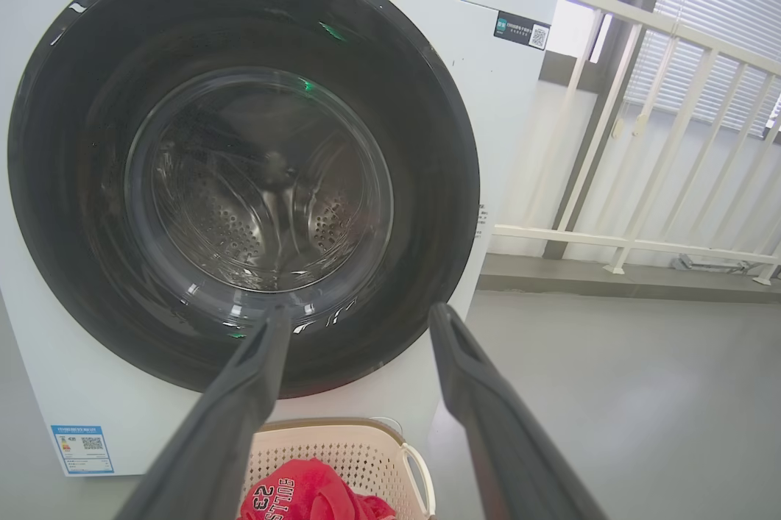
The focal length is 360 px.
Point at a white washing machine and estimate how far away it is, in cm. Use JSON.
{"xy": [179, 155], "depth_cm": 40.7}
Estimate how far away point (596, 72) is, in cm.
139.3
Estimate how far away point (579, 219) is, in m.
1.703
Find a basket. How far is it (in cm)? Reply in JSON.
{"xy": [356, 446], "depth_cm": 57.6}
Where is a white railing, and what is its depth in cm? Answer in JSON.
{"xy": [759, 245], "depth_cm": 184.2}
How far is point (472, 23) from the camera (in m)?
0.381
